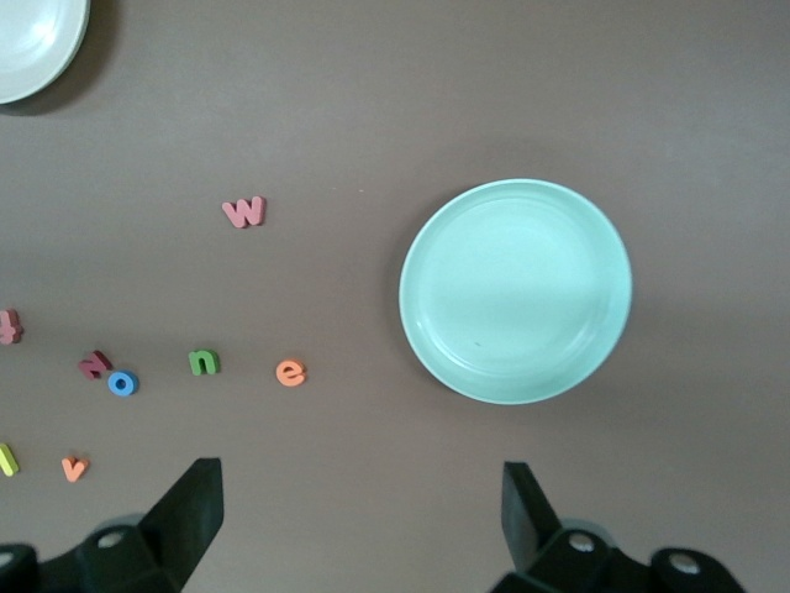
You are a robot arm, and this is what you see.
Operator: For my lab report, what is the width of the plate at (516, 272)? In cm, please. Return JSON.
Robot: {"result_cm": 19.8}
